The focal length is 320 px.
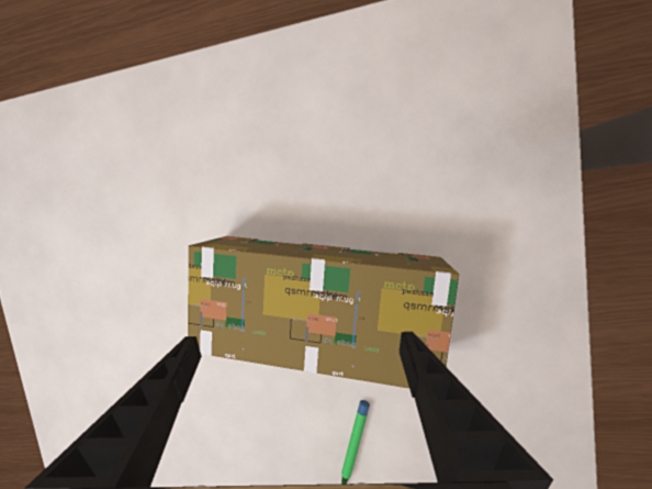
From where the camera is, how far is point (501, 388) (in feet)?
1.131

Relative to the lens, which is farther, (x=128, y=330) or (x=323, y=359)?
(x=128, y=330)

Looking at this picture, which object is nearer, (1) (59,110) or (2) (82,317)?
(1) (59,110)

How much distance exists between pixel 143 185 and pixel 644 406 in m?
1.345

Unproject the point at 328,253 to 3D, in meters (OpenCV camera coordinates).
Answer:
(0.002, 0.008, 0.305)

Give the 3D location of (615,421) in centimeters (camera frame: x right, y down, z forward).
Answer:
(82.5, 50.6, 94.8)

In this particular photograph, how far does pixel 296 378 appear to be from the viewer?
0.379 metres

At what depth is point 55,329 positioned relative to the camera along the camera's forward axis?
0.423 m

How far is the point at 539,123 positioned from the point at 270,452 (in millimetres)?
465

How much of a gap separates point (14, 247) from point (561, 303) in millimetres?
652

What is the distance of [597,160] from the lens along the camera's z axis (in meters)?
0.634

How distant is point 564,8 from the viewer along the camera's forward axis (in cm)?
29.0

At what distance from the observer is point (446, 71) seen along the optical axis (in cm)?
31.0

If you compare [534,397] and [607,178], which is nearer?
[534,397]

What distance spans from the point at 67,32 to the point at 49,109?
990mm

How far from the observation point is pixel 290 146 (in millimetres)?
342

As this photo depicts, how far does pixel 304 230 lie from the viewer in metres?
0.353
